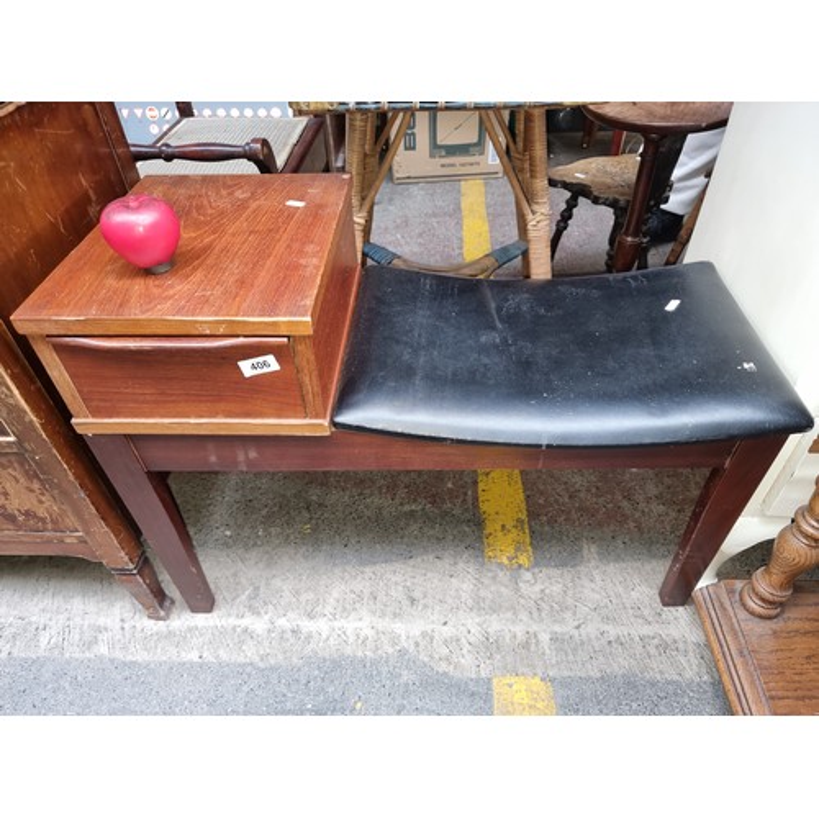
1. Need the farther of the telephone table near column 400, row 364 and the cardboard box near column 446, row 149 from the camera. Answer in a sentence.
Of the telephone table near column 400, row 364 and the cardboard box near column 446, row 149, the one farther from the camera is the cardboard box.
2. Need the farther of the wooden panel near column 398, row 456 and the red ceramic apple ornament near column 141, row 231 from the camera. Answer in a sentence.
Of the wooden panel near column 398, row 456 and the red ceramic apple ornament near column 141, row 231, the one farther from the camera is the wooden panel.
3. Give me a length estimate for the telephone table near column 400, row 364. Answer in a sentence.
The maximum extent of the telephone table near column 400, row 364 is roughly 0.961 m.
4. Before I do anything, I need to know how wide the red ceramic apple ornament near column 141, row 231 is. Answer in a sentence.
The red ceramic apple ornament near column 141, row 231 measures 0.090 m across.
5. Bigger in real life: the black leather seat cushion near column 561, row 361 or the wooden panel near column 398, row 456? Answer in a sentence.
Going by longest dimension, the larger of the black leather seat cushion near column 561, row 361 and the wooden panel near column 398, row 456 is the wooden panel.
